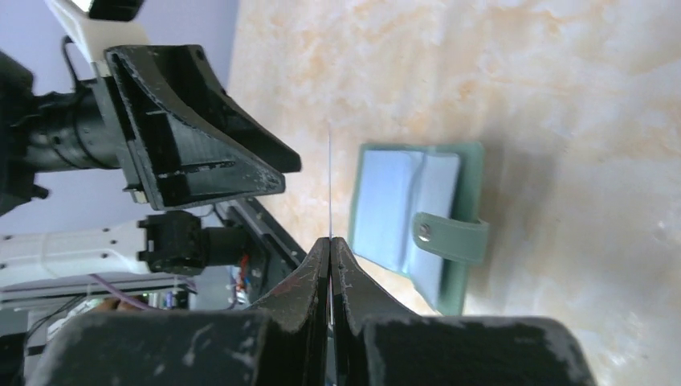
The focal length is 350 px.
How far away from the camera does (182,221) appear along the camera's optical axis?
0.500 m

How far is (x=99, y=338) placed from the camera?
0.103 feet

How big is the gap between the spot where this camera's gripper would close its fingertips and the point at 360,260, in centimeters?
18.3

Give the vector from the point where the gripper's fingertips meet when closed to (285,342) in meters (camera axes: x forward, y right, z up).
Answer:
(-0.109, -0.002, 0.003)

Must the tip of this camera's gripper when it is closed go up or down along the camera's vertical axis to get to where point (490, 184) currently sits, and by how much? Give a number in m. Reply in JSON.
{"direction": "up", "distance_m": 0.027}

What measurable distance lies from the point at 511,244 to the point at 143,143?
0.230m

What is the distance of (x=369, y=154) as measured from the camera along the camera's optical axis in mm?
309

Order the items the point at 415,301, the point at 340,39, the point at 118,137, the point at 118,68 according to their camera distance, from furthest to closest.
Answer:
the point at 340,39, the point at 415,301, the point at 118,137, the point at 118,68

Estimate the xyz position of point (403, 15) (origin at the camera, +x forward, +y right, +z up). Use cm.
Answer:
(29.2, 5.3, 15.2)

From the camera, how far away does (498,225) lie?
0.215 meters

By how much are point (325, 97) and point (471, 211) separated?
24.9 centimetres

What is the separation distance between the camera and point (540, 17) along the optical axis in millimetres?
198

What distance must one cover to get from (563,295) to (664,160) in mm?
79

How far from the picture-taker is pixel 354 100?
34.5 centimetres

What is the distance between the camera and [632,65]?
0.163 m

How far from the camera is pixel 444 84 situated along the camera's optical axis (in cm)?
25.4

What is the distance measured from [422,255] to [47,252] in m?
0.461

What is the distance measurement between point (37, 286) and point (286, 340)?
35.06 inches

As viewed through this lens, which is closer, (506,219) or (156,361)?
(156,361)

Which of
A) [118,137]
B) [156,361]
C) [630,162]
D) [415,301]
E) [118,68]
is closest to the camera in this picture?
[156,361]

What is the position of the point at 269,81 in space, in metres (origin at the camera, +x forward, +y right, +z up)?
(0.528, -0.109, 0.173)

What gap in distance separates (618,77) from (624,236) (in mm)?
77

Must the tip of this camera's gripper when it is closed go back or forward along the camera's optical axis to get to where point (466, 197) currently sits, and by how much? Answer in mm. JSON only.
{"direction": "forward", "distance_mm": 43}

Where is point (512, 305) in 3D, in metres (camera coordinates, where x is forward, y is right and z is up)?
(0.206, 0.103, -0.066)

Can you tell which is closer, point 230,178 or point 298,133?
point 230,178

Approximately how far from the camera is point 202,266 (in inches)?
20.02

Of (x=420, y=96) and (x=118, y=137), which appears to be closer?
(x=118, y=137)
